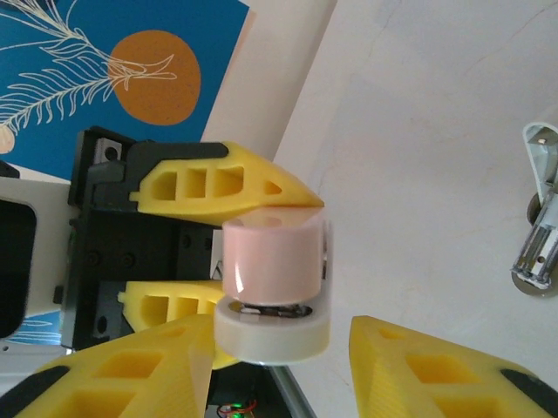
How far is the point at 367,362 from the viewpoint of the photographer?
0.077 m

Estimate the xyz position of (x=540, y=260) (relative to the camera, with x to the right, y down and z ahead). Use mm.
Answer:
(155, 30, 199)

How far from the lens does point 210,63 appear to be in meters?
0.630

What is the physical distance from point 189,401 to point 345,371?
0.965ft

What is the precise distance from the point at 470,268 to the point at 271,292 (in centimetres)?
23.4

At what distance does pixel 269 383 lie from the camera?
0.422 m

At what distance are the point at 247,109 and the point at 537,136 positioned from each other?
56.2 cm

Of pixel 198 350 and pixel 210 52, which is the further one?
pixel 210 52

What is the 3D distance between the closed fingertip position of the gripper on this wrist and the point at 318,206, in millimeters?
40

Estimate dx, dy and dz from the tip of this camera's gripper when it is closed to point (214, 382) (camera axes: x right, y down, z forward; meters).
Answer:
(-0.078, 0.178, 0.319)

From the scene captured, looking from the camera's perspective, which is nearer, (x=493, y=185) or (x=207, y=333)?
(x=207, y=333)

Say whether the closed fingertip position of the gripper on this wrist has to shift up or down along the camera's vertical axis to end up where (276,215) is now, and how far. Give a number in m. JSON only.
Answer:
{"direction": "up", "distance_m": 0.032}

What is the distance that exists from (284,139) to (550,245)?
0.481 m

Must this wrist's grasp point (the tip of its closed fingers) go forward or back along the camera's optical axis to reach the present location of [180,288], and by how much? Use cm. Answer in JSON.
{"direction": "forward", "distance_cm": 2.1}

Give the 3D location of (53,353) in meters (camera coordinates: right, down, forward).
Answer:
(-0.254, 0.165, 0.385)

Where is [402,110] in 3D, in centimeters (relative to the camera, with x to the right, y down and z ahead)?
(13.5, -10.7, 36.9)

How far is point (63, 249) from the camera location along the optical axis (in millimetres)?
136

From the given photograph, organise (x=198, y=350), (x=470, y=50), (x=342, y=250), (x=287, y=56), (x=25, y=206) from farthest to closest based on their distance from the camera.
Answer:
(x=287, y=56) → (x=342, y=250) → (x=470, y=50) → (x=25, y=206) → (x=198, y=350)

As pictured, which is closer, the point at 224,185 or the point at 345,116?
the point at 224,185

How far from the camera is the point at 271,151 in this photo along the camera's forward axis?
0.718m

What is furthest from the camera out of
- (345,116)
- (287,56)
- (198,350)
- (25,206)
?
(287,56)

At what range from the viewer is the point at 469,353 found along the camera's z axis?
0.227 feet

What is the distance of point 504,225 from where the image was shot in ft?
0.783

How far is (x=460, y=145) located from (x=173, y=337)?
0.956ft

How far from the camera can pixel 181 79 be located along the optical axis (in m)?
0.620

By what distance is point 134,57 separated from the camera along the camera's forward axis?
0.583 m

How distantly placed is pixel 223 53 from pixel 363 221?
1.458 ft
